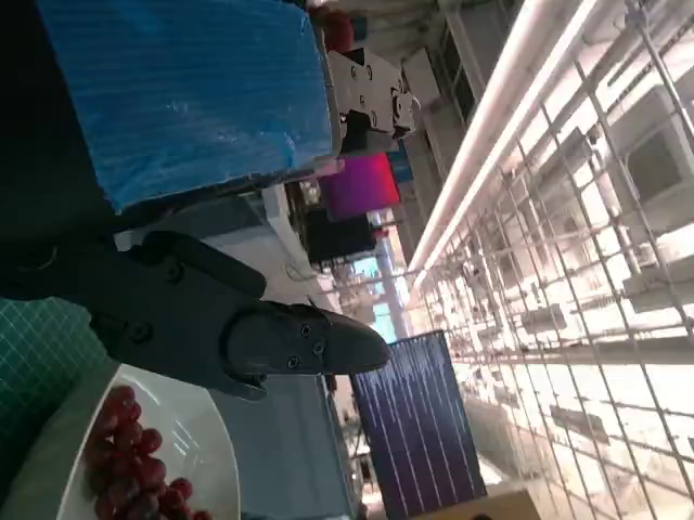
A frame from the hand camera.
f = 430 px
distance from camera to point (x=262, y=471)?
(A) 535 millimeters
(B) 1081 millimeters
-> B
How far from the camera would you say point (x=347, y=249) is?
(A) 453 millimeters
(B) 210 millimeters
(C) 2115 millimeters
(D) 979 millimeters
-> C
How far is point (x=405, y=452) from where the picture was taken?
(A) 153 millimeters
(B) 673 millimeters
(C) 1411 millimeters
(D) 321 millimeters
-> C
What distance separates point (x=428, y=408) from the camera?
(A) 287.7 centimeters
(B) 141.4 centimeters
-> B
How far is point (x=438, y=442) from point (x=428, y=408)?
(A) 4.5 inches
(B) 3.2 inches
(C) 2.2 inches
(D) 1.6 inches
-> A
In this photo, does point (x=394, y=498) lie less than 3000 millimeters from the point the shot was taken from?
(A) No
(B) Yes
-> B
